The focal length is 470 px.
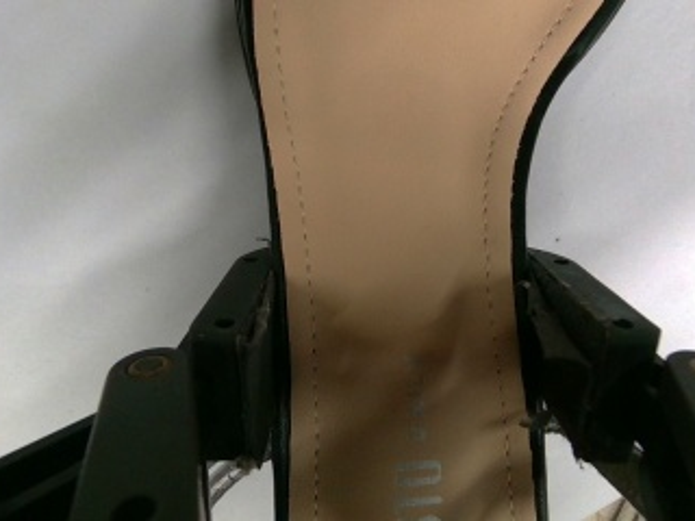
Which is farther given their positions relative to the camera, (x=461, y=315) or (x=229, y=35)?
(x=229, y=35)

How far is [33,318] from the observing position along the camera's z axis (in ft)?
0.415

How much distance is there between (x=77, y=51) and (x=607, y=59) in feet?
0.408

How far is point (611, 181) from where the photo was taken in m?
0.119

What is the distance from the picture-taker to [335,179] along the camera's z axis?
79 mm

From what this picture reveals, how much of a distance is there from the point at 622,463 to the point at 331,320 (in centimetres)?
5.0

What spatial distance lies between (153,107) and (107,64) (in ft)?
0.044

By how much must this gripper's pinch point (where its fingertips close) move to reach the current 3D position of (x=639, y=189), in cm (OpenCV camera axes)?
(6.3, -2.6, 0.7)

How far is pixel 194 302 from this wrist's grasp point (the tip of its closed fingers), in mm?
55

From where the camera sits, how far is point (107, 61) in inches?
4.32

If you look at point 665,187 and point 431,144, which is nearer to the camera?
point 431,144

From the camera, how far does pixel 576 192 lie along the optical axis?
0.120 meters

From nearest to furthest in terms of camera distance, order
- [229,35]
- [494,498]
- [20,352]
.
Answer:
1. [494,498]
2. [229,35]
3. [20,352]

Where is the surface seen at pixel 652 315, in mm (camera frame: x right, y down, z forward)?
(86, 16, 130)

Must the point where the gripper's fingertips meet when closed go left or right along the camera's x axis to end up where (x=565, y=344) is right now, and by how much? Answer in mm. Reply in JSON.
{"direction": "right", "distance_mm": 22}

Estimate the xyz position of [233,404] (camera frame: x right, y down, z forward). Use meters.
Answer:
(-0.017, 0.021, 0.070)

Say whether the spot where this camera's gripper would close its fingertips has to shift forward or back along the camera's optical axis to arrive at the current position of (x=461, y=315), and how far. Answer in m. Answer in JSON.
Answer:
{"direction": "back", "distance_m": 0.034}

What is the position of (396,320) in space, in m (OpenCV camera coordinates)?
(0.008, 0.010, 0.078)

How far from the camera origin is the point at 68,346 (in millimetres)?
129

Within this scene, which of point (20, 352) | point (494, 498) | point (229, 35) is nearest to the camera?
point (494, 498)

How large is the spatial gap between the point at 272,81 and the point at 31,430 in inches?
4.88

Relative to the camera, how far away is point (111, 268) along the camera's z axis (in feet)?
0.404

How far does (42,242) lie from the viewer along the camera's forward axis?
121 millimetres

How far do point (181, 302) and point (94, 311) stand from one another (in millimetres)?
23

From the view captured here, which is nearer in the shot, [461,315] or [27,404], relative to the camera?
[461,315]

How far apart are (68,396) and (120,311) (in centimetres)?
3.1

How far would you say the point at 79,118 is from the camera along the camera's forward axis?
113 millimetres
